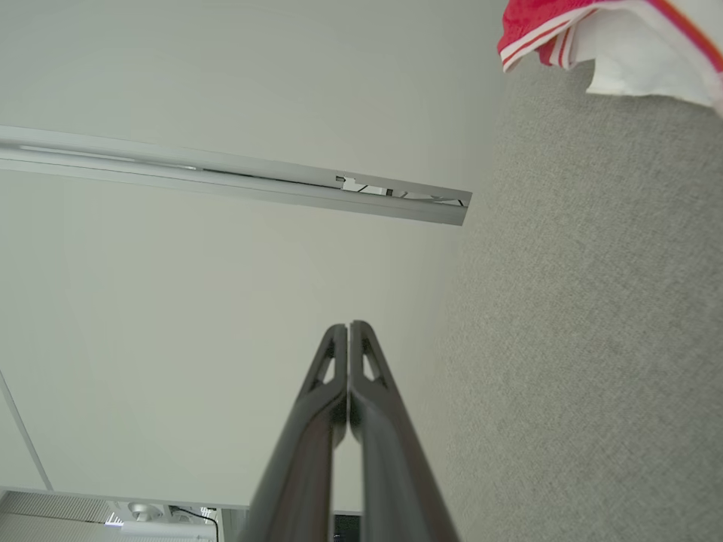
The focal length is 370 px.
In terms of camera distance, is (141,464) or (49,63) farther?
(141,464)

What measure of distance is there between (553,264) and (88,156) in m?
0.740

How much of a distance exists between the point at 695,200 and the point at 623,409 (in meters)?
0.089

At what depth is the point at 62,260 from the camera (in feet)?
2.275

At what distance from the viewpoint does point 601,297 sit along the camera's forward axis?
0.181 metres

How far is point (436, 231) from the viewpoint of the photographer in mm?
732

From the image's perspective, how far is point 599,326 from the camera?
17.9cm

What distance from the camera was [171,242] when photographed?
0.700 m

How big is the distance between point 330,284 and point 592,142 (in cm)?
59.1

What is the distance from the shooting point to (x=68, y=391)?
0.809 meters

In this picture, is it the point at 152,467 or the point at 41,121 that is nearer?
the point at 41,121

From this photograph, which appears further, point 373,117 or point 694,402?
point 373,117

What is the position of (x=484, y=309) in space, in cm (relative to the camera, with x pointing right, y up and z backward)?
(9.6, -3.1, -29.4)

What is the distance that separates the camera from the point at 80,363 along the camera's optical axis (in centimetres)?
78.2

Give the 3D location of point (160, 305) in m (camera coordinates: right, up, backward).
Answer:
(-0.418, -0.070, -0.747)

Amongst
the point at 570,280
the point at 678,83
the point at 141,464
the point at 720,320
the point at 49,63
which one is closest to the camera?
the point at 720,320

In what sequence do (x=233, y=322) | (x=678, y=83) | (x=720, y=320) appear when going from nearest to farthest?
(x=720, y=320) → (x=678, y=83) → (x=233, y=322)

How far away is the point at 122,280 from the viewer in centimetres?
72.0

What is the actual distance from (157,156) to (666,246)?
0.707 m

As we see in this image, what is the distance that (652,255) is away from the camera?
6.27 inches

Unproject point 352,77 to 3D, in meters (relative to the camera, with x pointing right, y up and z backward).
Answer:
(-0.016, 0.309, -0.617)

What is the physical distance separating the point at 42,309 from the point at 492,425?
89.2 cm

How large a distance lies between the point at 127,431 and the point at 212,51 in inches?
34.22
